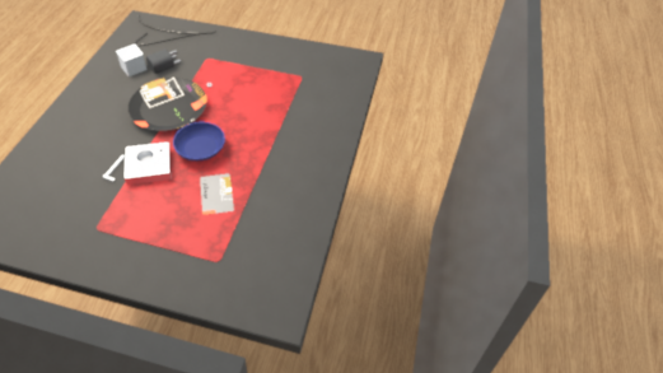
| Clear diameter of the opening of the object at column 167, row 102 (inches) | 6.2 inches |
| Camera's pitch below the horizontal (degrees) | 51 degrees |
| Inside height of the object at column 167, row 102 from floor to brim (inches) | 0.4 inches |
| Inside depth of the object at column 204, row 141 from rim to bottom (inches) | 0.8 inches |
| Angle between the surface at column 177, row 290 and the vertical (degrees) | 90 degrees |
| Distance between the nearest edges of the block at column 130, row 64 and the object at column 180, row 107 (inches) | 2.5 inches |
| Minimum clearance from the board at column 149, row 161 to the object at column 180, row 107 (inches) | 1.5 inches |
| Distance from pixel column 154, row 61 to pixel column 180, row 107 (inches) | 5.4 inches |
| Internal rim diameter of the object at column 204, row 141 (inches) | 3.6 inches |
